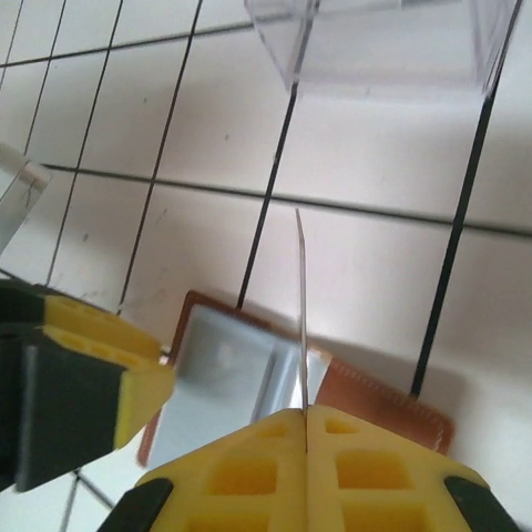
What distance is the brown card holder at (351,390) from the camera at? Give it in inches. A rough figure will do. Answer: About 7 inches
Should the end effector go left or right so it's aligned with the brown card holder? Answer: Right
